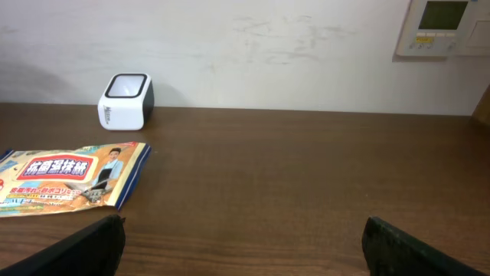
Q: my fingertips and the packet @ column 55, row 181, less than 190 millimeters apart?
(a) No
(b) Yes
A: a
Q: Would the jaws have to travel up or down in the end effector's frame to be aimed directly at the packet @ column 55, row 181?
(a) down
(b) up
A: a
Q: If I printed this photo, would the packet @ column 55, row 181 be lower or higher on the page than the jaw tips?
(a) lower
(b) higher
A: b
